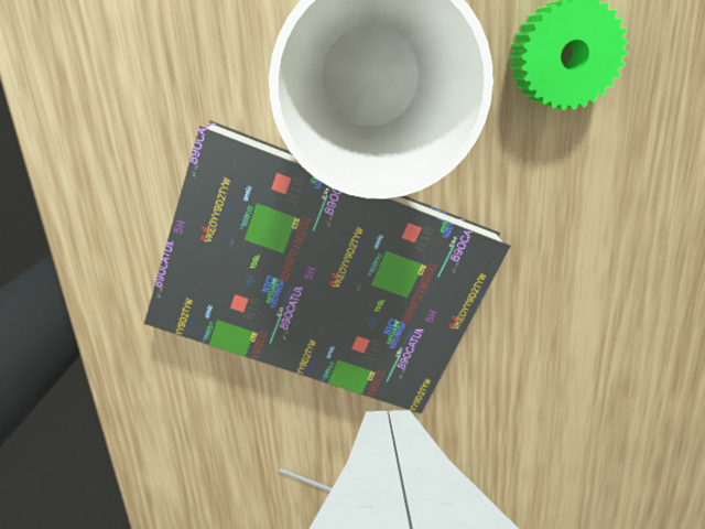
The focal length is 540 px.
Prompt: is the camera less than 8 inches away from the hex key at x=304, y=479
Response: nope

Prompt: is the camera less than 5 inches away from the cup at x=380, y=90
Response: nope

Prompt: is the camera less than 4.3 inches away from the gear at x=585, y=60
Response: nope

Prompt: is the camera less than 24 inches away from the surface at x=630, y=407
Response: yep

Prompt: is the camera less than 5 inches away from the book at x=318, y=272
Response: nope

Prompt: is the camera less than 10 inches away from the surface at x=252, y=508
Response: nope

